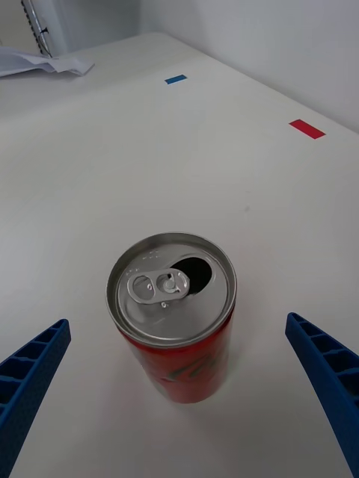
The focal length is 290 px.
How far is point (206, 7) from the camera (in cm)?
50.4
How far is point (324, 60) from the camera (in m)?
0.35
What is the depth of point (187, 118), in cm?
40.2
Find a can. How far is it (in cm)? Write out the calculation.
Pixel: (177, 308)
Edge pixels: (108, 308), (230, 323)
Span in the image = √((230 - 108)² + (323 - 308)²) = 123 px
Physical span ≈ 4.6 cm
Distance = focal length × physical span / span in the image = 290 × 4.6 / 123 = 10.8 cm
